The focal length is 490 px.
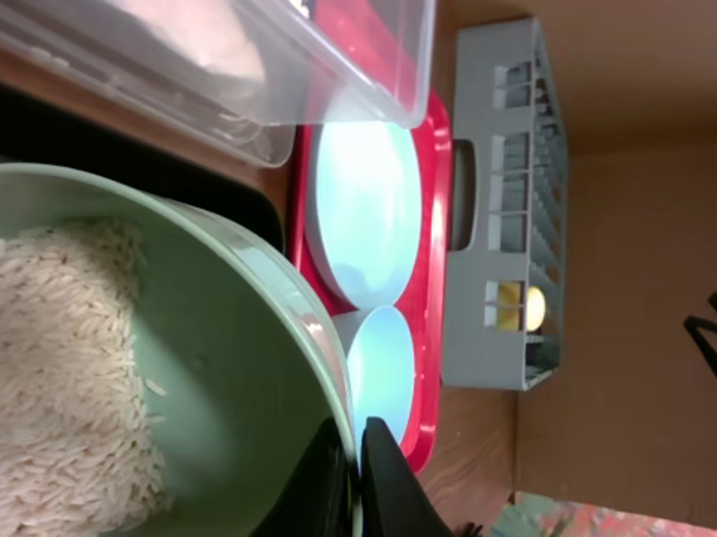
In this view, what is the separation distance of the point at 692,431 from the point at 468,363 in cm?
67.8

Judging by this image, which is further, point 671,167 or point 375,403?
point 671,167

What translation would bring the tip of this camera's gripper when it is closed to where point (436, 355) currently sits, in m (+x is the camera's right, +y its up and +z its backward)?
(0.090, -0.066, -0.459)

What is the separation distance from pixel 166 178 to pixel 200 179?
0.045 feet

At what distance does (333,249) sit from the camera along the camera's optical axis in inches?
14.35

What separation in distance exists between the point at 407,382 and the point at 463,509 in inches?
17.56

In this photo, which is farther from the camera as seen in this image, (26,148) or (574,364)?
(574,364)

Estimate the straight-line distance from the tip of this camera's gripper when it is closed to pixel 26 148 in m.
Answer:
0.160

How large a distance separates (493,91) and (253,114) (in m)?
0.447

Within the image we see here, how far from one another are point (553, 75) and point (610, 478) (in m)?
0.821

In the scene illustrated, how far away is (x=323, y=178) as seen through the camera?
34.7 centimetres

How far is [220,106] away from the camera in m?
0.254

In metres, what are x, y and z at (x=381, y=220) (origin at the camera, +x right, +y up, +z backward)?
(0.021, 0.044, -0.438)

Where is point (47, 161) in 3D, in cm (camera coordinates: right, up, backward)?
(-11.8, 4.0, -18.2)

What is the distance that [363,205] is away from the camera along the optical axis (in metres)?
0.408

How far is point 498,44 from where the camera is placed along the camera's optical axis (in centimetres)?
62.3

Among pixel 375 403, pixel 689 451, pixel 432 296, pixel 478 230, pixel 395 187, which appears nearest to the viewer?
pixel 375 403

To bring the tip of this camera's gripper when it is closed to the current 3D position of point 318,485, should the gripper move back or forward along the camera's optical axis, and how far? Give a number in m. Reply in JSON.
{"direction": "back", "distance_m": 0.029}

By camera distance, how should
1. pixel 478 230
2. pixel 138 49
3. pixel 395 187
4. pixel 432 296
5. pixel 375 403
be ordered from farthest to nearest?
pixel 478 230, pixel 432 296, pixel 395 187, pixel 375 403, pixel 138 49

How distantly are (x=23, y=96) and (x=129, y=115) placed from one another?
7.7cm

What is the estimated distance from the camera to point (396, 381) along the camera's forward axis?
0.386 metres

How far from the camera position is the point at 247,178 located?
11.29 inches

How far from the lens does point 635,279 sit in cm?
101.0

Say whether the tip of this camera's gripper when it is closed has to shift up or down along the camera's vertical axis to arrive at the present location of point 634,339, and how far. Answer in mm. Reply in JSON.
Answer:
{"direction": "down", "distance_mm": 114}

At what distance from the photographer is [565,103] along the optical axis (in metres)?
0.869

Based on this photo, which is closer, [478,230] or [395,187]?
[395,187]

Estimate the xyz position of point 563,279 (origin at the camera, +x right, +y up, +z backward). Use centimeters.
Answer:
(44.5, -2.4, -104.9)
